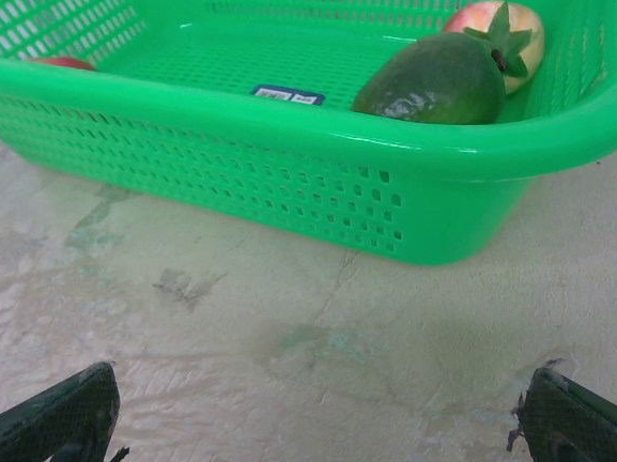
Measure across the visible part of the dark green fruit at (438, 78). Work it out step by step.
True size ≈ 6.3 cm
Edge pixels: (371, 78), (502, 78)
Size in pixels = 502 - 371 = 131 px
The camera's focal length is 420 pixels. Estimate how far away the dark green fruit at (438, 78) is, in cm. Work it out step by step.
Depth = focal length × true size / size in pixels = 420 × 6.3 / 131 = 20.2 cm
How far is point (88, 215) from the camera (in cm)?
24.3
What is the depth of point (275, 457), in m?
0.149
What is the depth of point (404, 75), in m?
0.198
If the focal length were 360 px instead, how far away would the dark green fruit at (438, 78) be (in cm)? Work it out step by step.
Depth = focal length × true size / size in pixels = 360 × 6.3 / 131 = 17.3 cm
